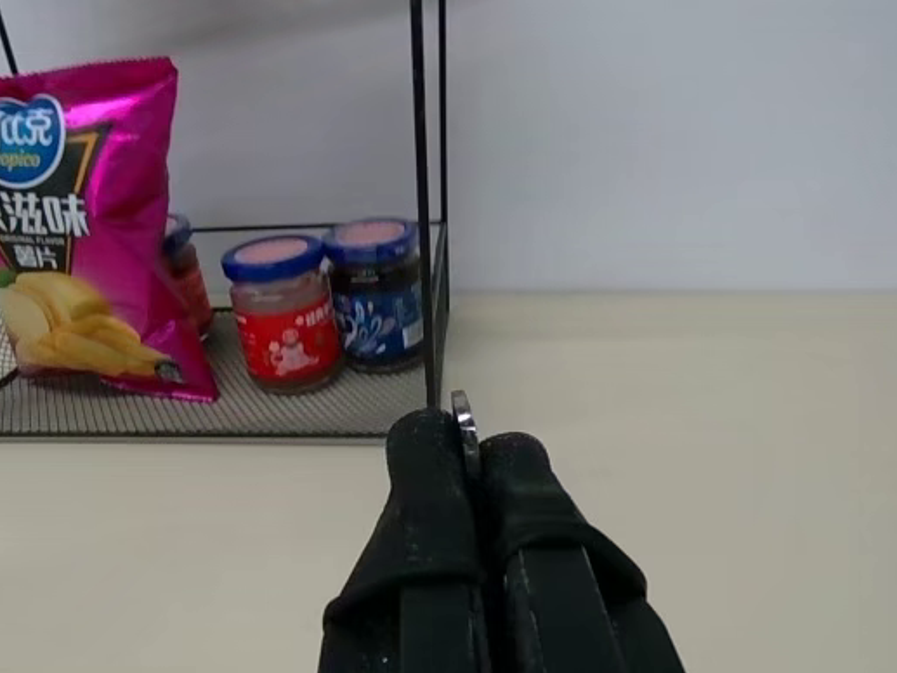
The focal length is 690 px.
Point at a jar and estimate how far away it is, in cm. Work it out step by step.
Location: (278, 285)
Opposite edges: (269, 239), (296, 391)
Size in the image = sqrt((296 - 269)^2 + (391 - 239)^2) = 154 px
Real size: about 9.2 cm
Depth = focal length * real size / size in the image = 690 * 9.2 / 154 = 41.2 cm
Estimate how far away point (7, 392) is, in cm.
44.3
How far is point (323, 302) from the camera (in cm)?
40.2
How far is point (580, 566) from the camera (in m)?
0.066
